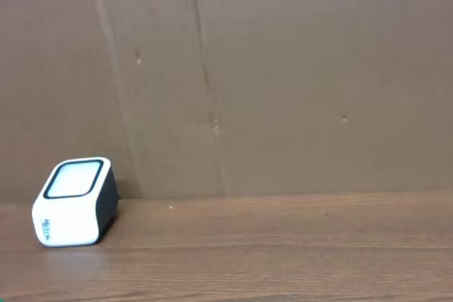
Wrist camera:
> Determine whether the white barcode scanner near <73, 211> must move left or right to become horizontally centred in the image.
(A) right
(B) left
(A)
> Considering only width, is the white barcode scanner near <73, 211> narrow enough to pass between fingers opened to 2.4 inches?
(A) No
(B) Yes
(A)
